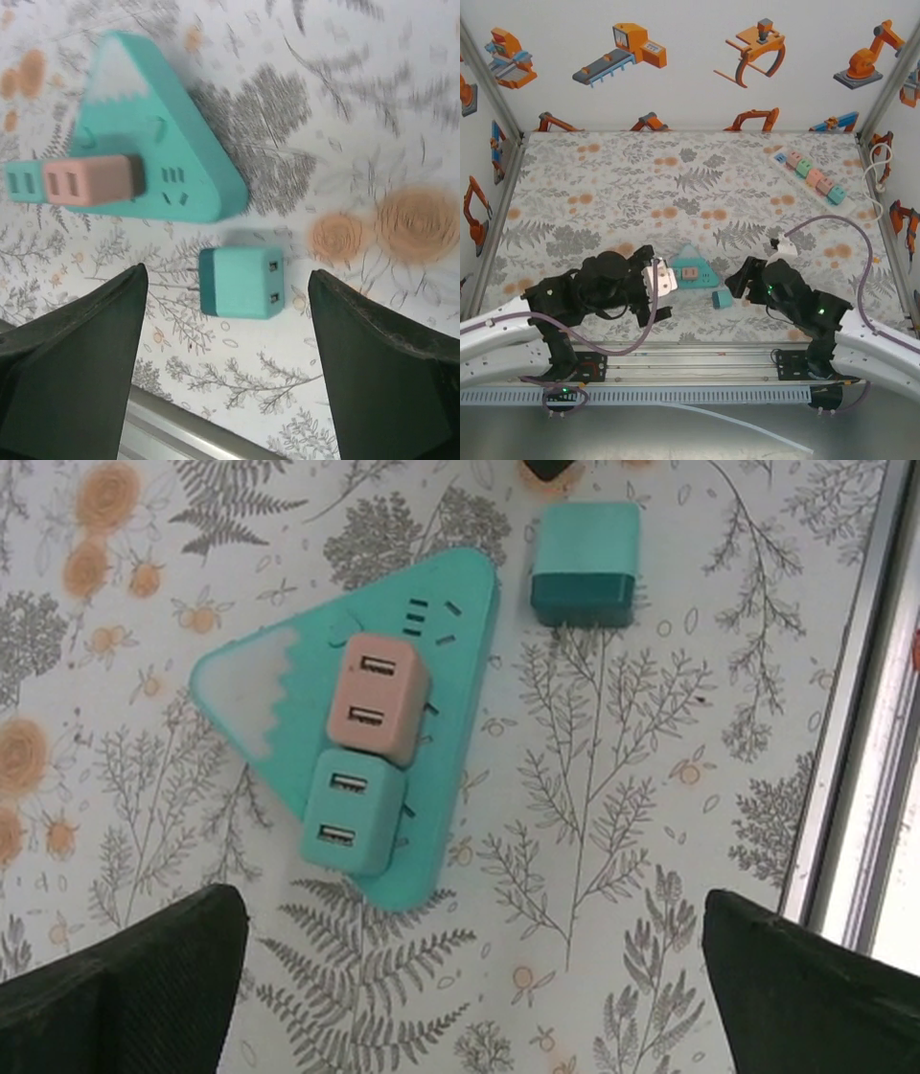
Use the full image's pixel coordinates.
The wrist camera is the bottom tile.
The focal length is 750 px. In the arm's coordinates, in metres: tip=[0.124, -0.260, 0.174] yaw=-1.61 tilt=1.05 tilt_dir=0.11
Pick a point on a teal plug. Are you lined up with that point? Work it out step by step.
Teal plug: at (348, 807)
Spot straight below the gripper: (578, 917)
Error right in the image ≈ -0.066 m
Error up in the image ≈ 0.035 m
Image right, in the arm's axes = (cos(yaw), sin(yaw)) = (cos(-1.61), sin(-1.61)) = (-0.039, -0.999)
Image up, in the arm's axes = (-sin(yaw), cos(yaw)) = (0.999, -0.039)
Move = error right · image right + error up · image up = -0.066 · (-0.039, -0.999) + 0.035 · (0.999, -0.039) = (0.038, 0.065) m
New position = tip + move = (0.124, -0.260) + (0.038, 0.065) = (0.162, -0.195) m
Distance to move = √(0.038² + 0.065²) = 0.075 m
Lined up (within 0.02 m)? 0.075 ≥ 0.02, so no
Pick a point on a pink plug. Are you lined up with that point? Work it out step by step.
Pink plug: at (374, 698)
Spot straight below the gripper: (578, 917)
Error right in the image ≈ -0.057 m
Error up in the image ≈ 0.073 m
Image right, in the arm's axes = (cos(yaw), sin(yaw)) = (cos(-1.61), sin(-1.61)) = (-0.039, -0.999)
Image up, in the arm's axes = (-sin(yaw), cos(yaw)) = (0.999, -0.039)
Move = error right · image right + error up · image up = -0.057 · (-0.039, -0.999) + 0.073 · (0.999, -0.039) = (0.075, 0.054) m
New position = tip + move = (0.124, -0.260) + (0.075, 0.054) = (0.199, -0.206) m
Distance to move = √(0.075² + 0.054²) = 0.092 m
Lined up (within 0.02 m)? 0.092 ≥ 0.02, so no
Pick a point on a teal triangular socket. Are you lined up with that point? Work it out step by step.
Teal triangular socket: at (445, 638)
Spot straight below the gripper: (578, 917)
Error right in the image ≈ -0.046 m
Error up in the image ≈ 0.110 m
Image right, in the arm's axes = (cos(yaw), sin(yaw)) = (cos(-1.61), sin(-1.61)) = (-0.039, -0.999)
Image up, in the arm's axes = (-sin(yaw), cos(yaw)) = (0.999, -0.039)
Move = error right · image right + error up · image up = -0.046 · (-0.039, -0.999) + 0.110 · (0.999, -0.039) = (0.112, 0.042) m
New position = tip + move = (0.124, -0.260) + (0.112, 0.042) = (0.236, -0.218) m
Distance to move = √(0.112² + 0.042²) = 0.120 m
Lined up (within 0.02 m)? 0.120 ≥ 0.02, so no
